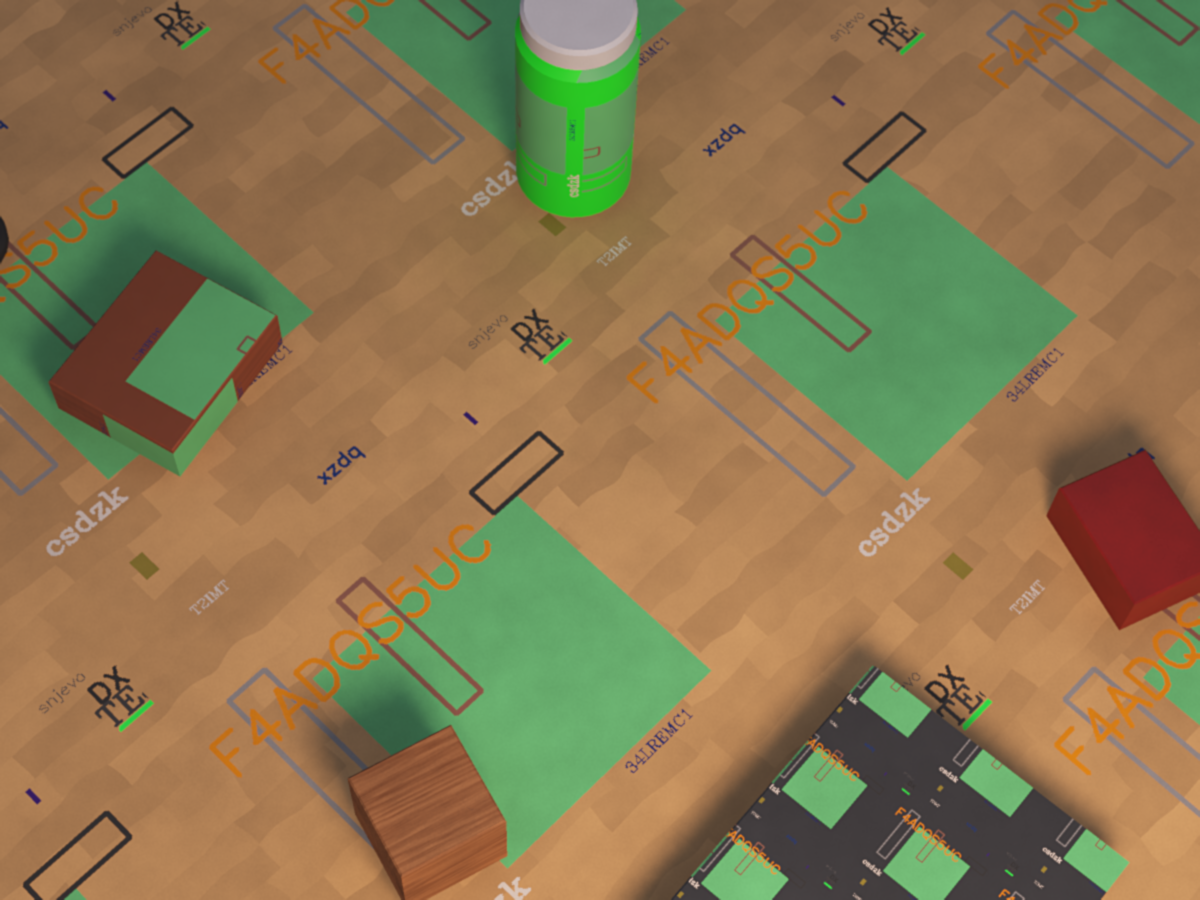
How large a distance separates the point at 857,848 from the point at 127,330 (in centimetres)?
44.9

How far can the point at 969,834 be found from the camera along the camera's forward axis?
40.69 inches

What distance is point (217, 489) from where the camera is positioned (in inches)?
44.84

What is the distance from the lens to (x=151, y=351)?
114.1 cm

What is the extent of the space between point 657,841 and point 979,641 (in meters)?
0.19

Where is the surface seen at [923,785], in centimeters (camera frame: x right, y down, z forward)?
(15.0, 15.6, 104.4)

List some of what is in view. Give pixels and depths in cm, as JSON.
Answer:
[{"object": "box", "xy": [167, 362], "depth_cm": 113.9}, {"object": "jar", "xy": [575, 102], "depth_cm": 112.3}]

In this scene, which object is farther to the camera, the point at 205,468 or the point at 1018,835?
the point at 205,468

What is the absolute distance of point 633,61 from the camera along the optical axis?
1.12 m

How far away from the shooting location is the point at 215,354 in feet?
3.75

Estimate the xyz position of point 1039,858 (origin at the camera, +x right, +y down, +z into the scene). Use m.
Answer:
(0.201, 0.187, 1.029)

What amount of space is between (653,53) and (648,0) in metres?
0.04

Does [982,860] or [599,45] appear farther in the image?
[599,45]

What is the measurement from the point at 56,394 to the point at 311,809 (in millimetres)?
255

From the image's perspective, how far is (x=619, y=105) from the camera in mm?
1140

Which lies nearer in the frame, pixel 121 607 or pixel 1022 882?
pixel 1022 882

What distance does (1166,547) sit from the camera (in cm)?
110.2

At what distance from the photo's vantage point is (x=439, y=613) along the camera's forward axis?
111.1cm
